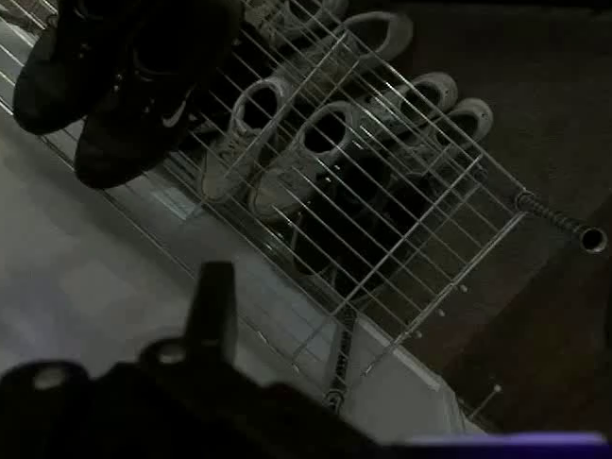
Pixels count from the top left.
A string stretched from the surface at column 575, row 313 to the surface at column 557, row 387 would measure 0.19 meters.
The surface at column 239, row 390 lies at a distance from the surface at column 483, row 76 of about 1.44 meters.
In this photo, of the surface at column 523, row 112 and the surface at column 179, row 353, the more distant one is the surface at column 523, row 112.
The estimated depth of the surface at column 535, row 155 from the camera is 1.47 meters.
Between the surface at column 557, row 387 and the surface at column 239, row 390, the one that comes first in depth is the surface at column 239, row 390.
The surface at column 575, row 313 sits 1.62 meters from the camera.
